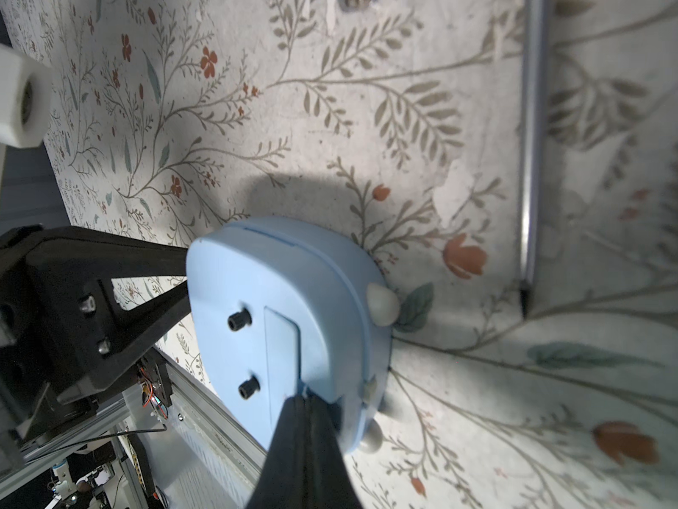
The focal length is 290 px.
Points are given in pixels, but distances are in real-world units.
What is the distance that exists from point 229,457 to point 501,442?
0.266 metres

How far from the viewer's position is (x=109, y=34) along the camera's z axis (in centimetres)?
19.1

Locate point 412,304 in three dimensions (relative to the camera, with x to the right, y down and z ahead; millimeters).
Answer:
(26, 17, 108)

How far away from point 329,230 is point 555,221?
0.236 ft

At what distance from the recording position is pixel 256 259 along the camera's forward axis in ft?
0.309

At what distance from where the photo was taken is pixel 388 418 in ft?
0.431

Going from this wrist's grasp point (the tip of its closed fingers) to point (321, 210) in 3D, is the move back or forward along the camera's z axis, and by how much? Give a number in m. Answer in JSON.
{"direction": "forward", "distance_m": 0.025}

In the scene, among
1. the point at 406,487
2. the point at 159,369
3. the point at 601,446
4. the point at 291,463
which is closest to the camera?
the point at 291,463

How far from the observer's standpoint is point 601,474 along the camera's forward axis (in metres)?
0.089

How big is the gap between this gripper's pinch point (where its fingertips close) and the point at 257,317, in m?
0.034

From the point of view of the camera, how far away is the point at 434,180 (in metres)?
0.091

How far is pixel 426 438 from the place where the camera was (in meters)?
0.122

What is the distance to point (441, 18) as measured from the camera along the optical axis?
78 millimetres

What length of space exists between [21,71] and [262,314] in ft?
0.380

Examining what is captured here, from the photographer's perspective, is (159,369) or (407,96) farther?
(159,369)

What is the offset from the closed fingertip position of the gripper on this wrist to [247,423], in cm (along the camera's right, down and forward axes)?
(-3.2, 2.2, 3.1)

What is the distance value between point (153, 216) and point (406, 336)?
0.228m

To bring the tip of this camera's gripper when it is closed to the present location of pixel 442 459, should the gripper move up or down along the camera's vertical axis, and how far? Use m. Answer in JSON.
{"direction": "down", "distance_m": 0.027}

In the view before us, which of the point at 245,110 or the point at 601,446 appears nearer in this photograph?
the point at 601,446

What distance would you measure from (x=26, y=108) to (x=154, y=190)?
0.406 ft

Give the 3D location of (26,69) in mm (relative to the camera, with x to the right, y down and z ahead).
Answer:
(-112, -62, 88)

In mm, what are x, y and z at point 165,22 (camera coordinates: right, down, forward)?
(-98, -122, 148)

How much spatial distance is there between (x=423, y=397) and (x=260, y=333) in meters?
0.068

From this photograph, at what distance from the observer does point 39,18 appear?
28.0cm

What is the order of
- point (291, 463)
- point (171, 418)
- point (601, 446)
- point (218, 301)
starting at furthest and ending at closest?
1. point (171, 418)
2. point (218, 301)
3. point (601, 446)
4. point (291, 463)

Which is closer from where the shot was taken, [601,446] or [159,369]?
[601,446]

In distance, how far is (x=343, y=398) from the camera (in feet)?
0.305
